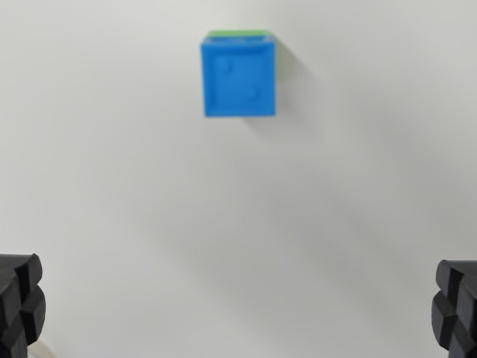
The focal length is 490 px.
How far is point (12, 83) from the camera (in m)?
0.46
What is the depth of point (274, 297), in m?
0.53
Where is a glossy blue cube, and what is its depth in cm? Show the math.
Pixel: (238, 58)
Edges: (202, 73), (275, 73)
Size in the image = 275 − 202 = 73 px
Actual size ≈ 5.2 cm
Depth = focal length × actual size ÷ size in the image = 490 × 5.2 ÷ 73 = 34.9 cm
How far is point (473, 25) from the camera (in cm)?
45.4
